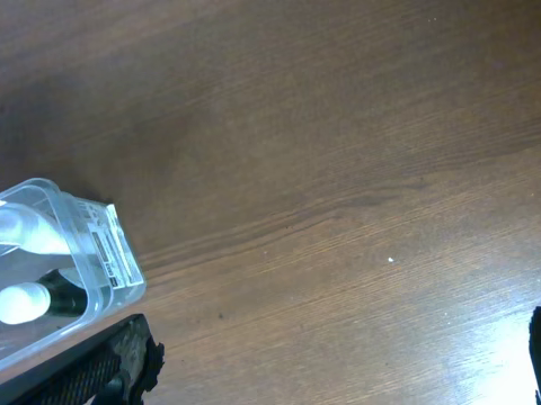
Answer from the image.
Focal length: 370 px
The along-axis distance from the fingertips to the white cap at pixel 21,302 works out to 15.0 cm.
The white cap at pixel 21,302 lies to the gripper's left.
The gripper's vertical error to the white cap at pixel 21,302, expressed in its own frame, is 11.7 cm down.
